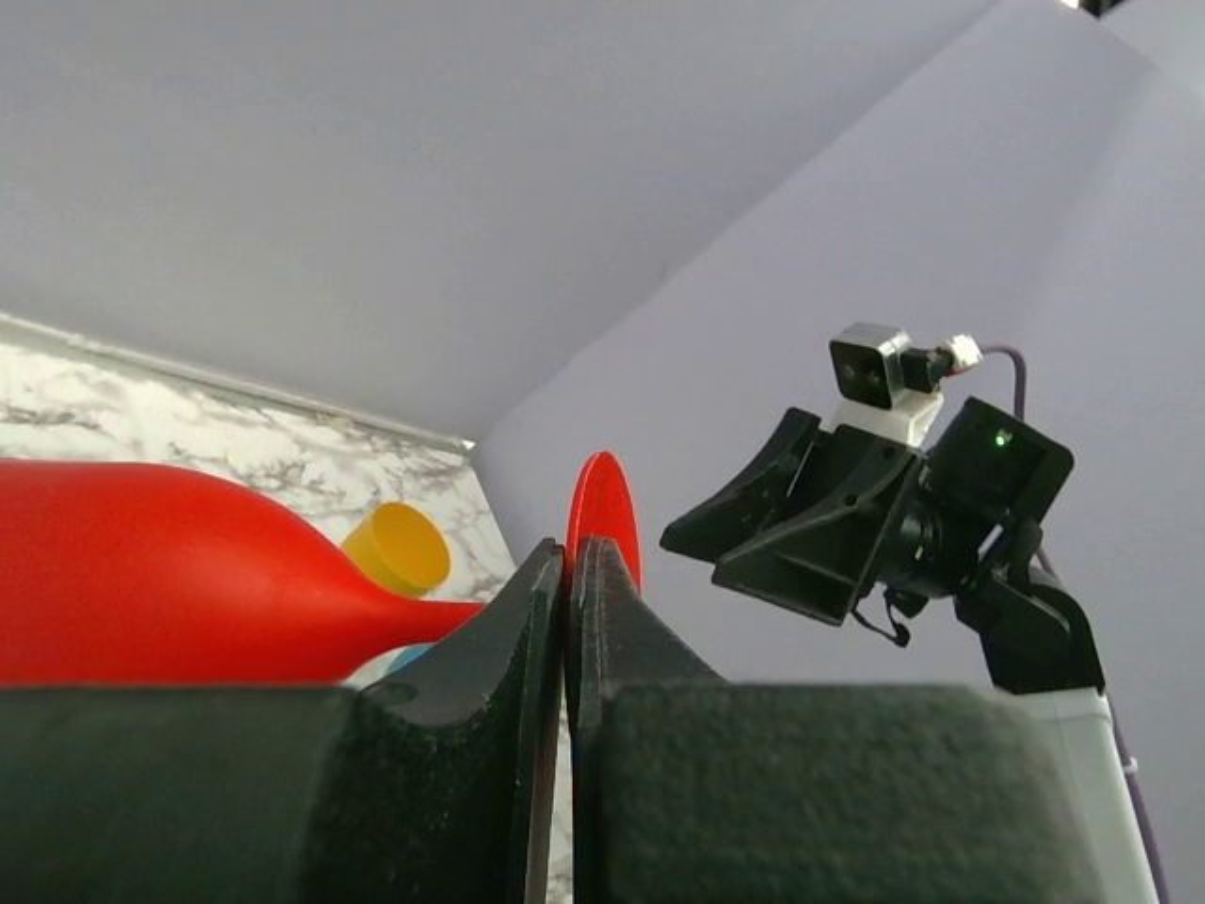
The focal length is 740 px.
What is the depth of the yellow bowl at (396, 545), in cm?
60.1
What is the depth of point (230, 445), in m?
0.749
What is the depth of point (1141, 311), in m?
0.725
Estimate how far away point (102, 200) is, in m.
0.601
